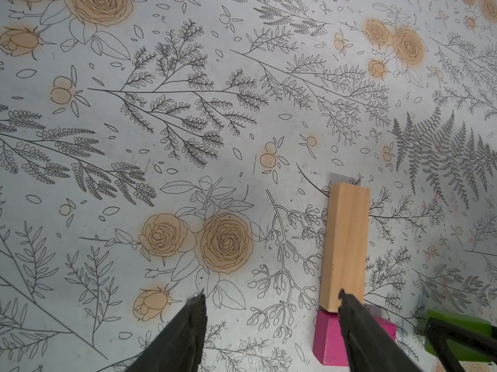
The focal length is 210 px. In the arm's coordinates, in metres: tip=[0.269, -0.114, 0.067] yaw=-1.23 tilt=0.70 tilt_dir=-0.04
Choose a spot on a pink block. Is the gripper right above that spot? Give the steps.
Pink block: at (329, 344)
Spot straight below the gripper: (243, 274)
Error right in the picture ≈ 0.057 m
Error up in the picture ≈ -0.045 m
Picture right, in the arm's axes = (cos(yaw), sin(yaw)) = (cos(-1.23), sin(-1.23)) = (0.334, -0.942)
Picture up, in the arm's axes = (-sin(yaw), cos(yaw)) = (0.942, 0.334)
Move = error right * picture right + error up * picture up = 0.057 * (0.334, -0.942) + (-0.045) * (0.942, 0.334) = (-0.023, -0.069) m
Target = tip + move = (0.269, -0.114) + (-0.023, -0.069) = (0.246, -0.183) m
Distance to move = sqrt((-0.023)^2 + (-0.069)^2) = 0.073 m
Lined up (within 0.02 m)? 0.073 >= 0.02, so no
